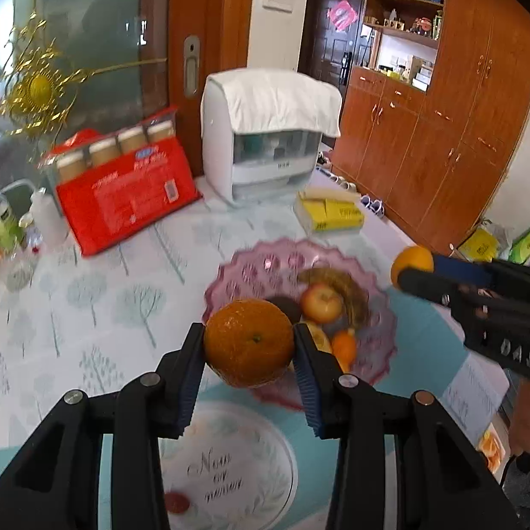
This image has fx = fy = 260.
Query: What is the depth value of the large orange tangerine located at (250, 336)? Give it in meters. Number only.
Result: 0.10
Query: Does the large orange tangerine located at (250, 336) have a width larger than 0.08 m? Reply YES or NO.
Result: NO.
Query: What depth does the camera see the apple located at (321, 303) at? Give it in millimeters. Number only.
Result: 362
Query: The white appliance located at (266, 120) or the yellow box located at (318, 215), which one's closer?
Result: white appliance
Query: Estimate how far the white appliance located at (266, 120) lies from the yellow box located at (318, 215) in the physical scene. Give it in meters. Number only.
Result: 0.21
